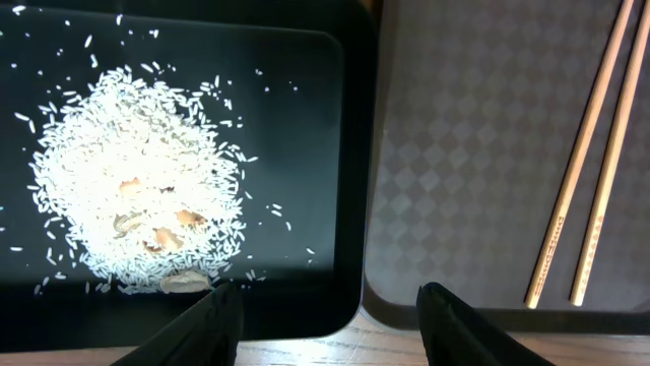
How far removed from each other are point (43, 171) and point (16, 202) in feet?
0.081

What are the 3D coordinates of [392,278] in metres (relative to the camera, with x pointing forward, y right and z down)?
(0.233, 0.046, 0.067)

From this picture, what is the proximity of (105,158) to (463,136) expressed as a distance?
22.3 centimetres

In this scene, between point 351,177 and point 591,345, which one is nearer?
point 351,177

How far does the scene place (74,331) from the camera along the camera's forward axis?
0.181 m

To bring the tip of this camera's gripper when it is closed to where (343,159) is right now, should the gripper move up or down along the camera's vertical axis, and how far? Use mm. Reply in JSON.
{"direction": "up", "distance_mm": 49}

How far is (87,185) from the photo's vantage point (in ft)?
0.623

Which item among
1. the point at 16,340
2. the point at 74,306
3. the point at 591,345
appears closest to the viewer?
the point at 16,340

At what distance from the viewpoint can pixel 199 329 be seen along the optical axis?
0.067 metres

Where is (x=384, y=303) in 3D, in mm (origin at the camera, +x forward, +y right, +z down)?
(235, 40, 85)

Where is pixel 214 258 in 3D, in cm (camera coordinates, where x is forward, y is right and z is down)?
(21.1, -7.2, 4.8)

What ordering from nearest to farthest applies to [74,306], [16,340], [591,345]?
[16,340]
[74,306]
[591,345]

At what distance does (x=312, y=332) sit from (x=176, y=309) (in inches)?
3.42

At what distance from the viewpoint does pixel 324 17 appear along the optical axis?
182mm

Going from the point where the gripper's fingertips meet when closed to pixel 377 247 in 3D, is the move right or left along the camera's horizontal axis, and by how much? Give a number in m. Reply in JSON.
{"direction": "right", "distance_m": 0.035}

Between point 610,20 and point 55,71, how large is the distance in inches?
13.74

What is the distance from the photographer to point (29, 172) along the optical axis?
18.7cm

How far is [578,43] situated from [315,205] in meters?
0.210

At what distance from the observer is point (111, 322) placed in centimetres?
19.0

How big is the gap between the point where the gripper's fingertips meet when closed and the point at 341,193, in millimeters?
122

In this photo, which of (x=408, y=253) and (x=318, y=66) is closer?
(x=318, y=66)

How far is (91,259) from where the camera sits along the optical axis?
0.199 meters

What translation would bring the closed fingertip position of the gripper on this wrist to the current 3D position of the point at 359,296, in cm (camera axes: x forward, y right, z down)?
(9.5, 1.9, 3.1)

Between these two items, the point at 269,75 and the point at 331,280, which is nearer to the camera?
the point at 269,75

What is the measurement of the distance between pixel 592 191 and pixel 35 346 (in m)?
0.367

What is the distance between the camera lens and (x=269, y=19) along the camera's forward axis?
0.609ft

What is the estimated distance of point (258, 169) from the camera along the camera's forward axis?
0.205 metres
